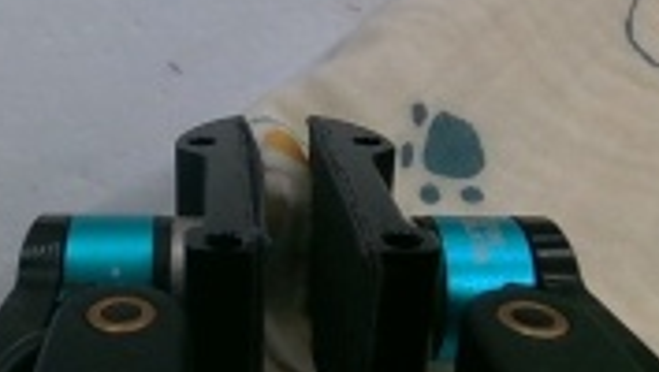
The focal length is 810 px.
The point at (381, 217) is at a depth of three inches.
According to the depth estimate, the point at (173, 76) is five inches from the camera.
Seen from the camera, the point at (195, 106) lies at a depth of five inches.
